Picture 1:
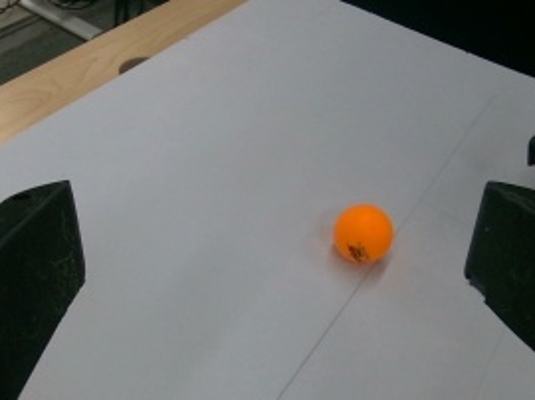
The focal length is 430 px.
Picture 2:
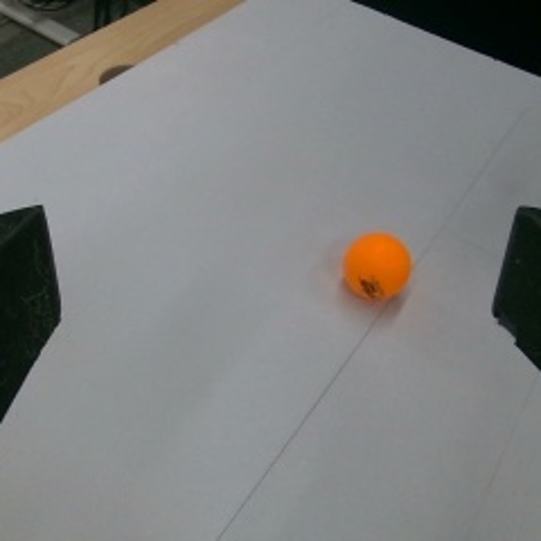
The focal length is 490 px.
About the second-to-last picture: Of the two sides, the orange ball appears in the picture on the right.
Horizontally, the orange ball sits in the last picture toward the right.
